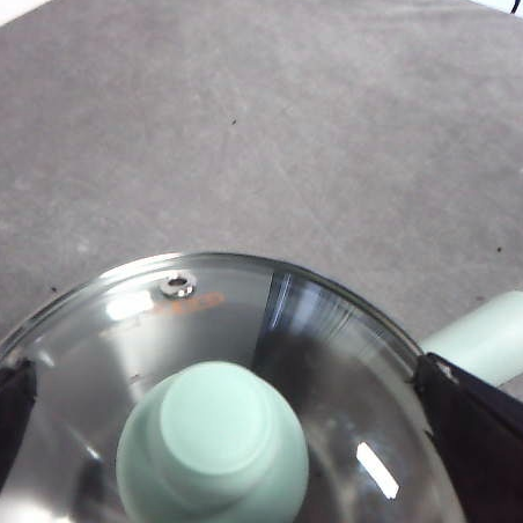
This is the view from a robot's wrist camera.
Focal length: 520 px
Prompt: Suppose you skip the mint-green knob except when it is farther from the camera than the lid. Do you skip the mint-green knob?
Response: Yes

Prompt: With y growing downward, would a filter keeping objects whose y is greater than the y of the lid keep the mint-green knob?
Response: Yes

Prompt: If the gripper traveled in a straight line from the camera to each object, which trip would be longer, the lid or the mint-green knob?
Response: The lid

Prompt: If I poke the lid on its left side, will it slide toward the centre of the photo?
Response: Yes

